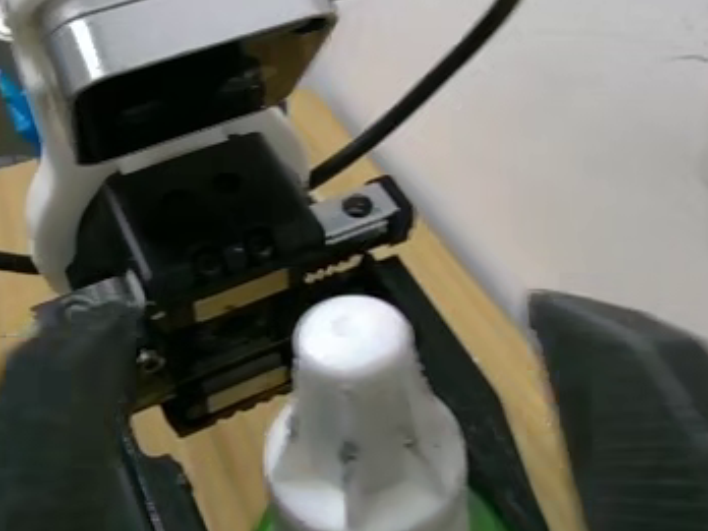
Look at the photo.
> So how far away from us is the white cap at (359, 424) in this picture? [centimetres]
Approximately 8.6 centimetres.
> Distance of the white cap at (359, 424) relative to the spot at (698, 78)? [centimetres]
approx 23.2 centimetres
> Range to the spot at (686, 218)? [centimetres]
Roughly 30.1 centimetres.
